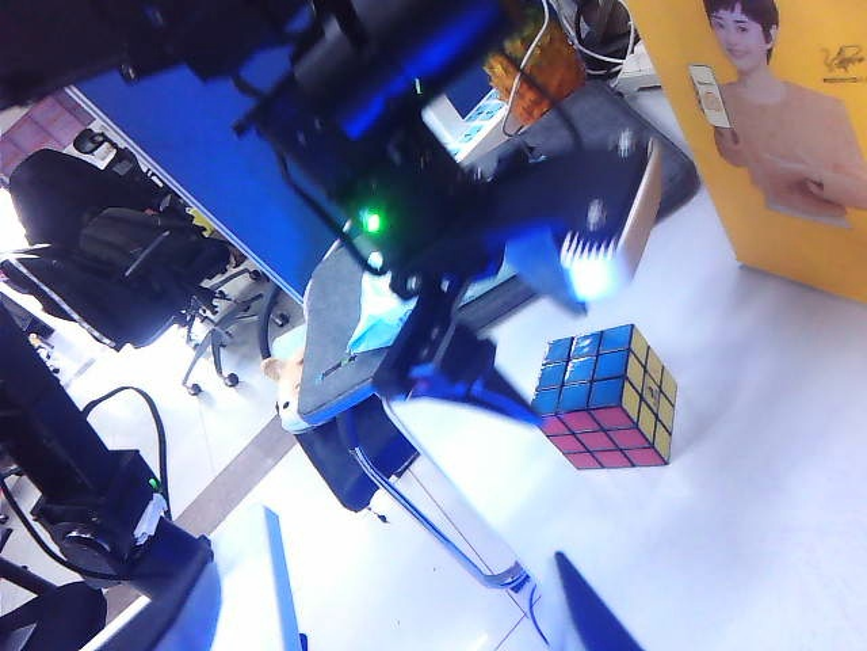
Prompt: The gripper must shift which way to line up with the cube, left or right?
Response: right

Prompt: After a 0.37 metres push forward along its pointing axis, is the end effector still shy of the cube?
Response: No.

